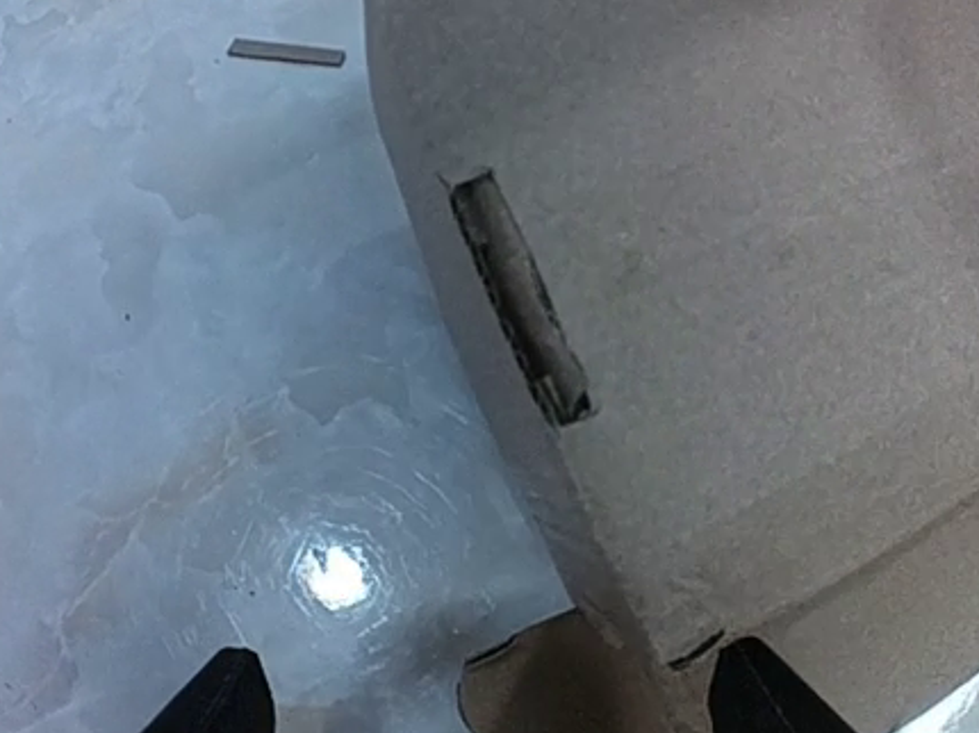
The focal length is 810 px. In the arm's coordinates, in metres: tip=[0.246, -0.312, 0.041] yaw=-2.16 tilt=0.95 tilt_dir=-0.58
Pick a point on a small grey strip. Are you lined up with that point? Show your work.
Small grey strip: at (256, 51)
Spot straight below the gripper: (489, 683)
Gap right in the picture: about -0.053 m
Gap up in the picture: about 0.139 m
Picture right, in the arm's axes = (cos(yaw), sin(yaw)) = (cos(-2.16), sin(-2.16)) = (-0.556, -0.831)
Picture up, in the arm's axes = (-sin(yaw), cos(yaw)) = (0.831, -0.556)
Move = gap right * picture right + gap up * picture up = -0.053 * (-0.556, -0.831) + 0.139 * (0.831, -0.556) = (0.145, -0.033) m
New position = tip + move = (0.246, -0.312) + (0.145, -0.033) = (0.391, -0.345) m
Distance to move = sqrt(0.145^2 + (-0.033)^2) = 0.149 m
Lined up (within 0.02 m)? 0.149 >= 0.02, so no
